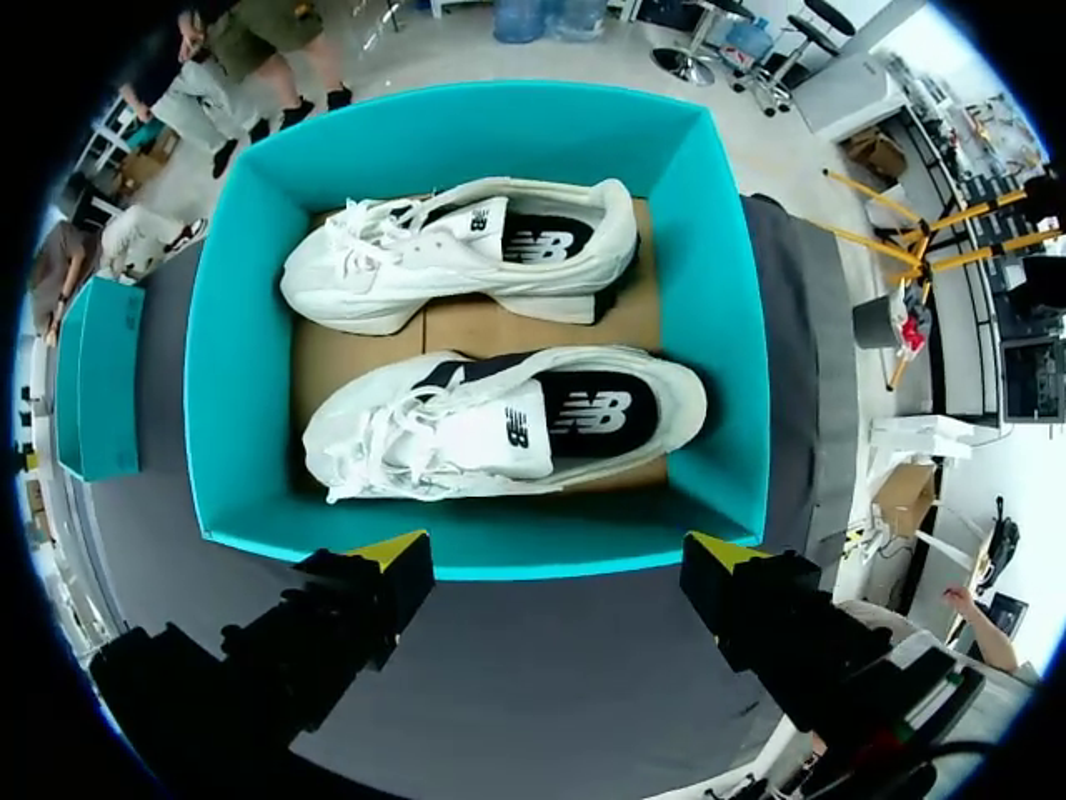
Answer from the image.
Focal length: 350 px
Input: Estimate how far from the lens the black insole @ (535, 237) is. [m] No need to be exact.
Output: approximately 0.25 m
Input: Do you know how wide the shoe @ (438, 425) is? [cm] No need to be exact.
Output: approximately 8 cm
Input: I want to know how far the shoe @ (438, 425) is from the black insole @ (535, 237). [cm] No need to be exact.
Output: approximately 16 cm
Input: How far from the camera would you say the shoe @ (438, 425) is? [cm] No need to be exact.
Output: approximately 19 cm
